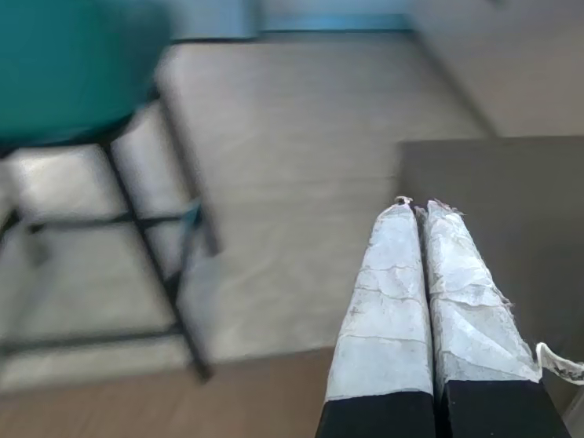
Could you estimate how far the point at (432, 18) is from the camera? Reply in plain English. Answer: The point at (432, 18) sits about 7.1 feet away.
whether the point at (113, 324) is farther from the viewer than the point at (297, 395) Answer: Yes
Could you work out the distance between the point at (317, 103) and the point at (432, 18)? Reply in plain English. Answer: Close to 2.2 feet.
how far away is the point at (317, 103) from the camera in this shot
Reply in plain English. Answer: 6.6 feet or so.
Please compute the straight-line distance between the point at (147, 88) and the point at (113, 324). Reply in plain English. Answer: Approximately 2.0 feet.
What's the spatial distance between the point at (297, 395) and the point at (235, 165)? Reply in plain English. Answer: Estimated: 2.8 feet.
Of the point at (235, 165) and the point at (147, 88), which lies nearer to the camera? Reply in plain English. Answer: Should be the point at (147, 88).
